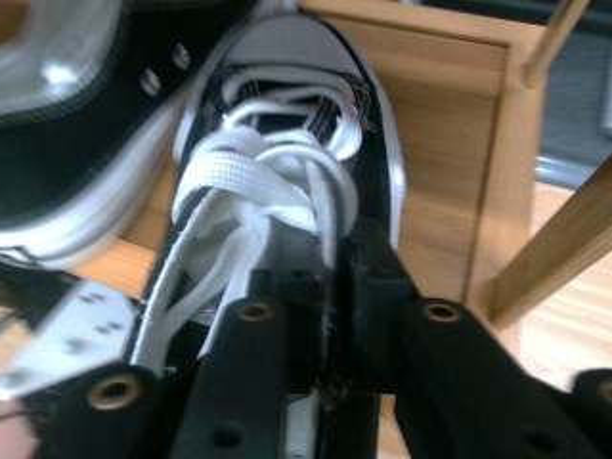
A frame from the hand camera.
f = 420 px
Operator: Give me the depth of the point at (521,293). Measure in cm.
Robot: 13.6 cm
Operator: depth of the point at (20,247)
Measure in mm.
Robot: 146 mm
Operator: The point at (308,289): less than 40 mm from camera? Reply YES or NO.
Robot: NO
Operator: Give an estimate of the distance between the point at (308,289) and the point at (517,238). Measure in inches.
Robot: 5.0 in
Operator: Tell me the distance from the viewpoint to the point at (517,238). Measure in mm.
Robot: 175 mm
